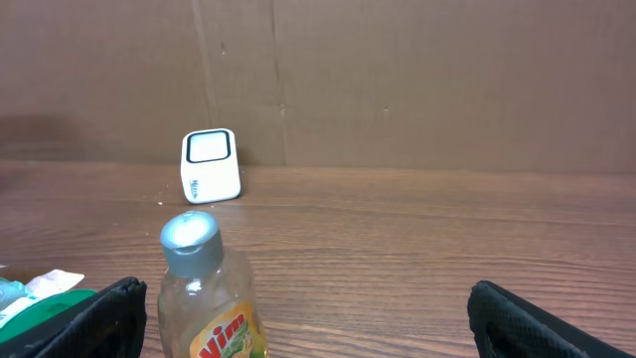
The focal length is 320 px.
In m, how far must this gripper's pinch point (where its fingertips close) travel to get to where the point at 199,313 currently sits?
0.11

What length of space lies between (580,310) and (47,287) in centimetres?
55.5

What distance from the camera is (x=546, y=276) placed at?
348 mm

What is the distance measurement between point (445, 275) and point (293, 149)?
14.90 inches

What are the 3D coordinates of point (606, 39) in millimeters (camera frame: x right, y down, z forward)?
(430, -204, 471)

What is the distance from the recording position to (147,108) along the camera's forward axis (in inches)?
26.02

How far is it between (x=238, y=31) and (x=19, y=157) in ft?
2.19

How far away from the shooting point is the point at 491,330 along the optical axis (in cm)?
8.3

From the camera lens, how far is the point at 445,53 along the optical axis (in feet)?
1.70

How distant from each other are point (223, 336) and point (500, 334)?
0.16 meters

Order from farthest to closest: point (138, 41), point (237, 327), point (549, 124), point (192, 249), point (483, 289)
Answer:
point (138, 41)
point (549, 124)
point (237, 327)
point (192, 249)
point (483, 289)

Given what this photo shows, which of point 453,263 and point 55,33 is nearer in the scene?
point 453,263

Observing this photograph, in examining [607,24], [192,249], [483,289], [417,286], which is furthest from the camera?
[607,24]

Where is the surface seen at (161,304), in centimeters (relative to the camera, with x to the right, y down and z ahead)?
(-8.9, 7.4, 18.6)

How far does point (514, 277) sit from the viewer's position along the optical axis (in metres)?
0.35

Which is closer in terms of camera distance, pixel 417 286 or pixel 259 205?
pixel 417 286

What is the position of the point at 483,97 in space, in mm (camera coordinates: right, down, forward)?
(282, -133, 536)

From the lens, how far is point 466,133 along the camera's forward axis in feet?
1.86

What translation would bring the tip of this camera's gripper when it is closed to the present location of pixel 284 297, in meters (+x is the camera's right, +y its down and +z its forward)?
(-0.032, 0.091, 0.244)

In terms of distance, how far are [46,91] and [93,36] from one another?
0.633ft

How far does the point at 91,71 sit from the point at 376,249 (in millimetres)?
657

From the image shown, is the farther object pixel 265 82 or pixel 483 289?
pixel 265 82

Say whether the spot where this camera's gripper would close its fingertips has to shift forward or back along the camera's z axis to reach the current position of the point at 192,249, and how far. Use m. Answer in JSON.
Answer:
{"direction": "forward", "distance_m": 0.072}

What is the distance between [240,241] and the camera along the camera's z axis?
43.1 centimetres

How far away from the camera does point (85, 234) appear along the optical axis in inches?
18.28

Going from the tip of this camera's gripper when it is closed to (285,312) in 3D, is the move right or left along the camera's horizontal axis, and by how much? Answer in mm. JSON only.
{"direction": "left", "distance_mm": 29}

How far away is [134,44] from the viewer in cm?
60.5
